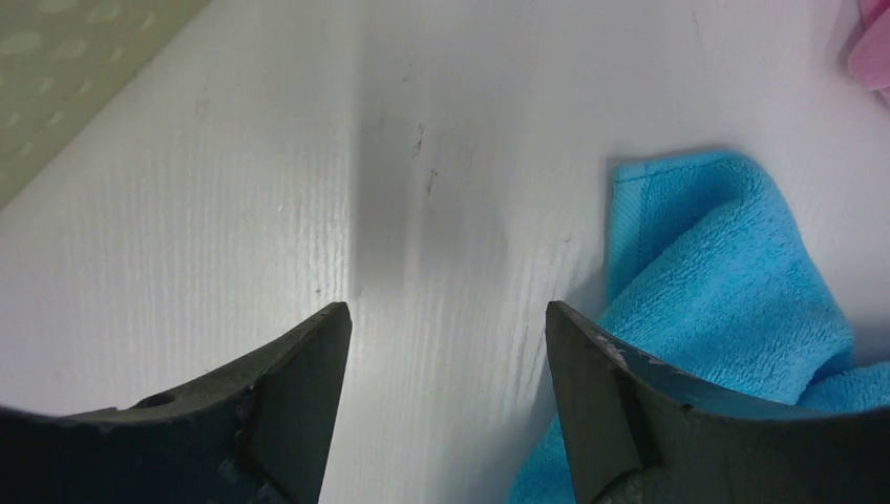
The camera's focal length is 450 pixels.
Q1. How far does the hand need to go straight ahead to be even with the blue towel at (721, 303)?
A1. The remaining forward travel before the fingers are even with the blue towel at (721, 303) is 18 mm.

Q2. So is the blue towel at (721, 303) left of the fingers, or right of them?
A2. With the gripper as reference, the blue towel at (721, 303) sits to the right.

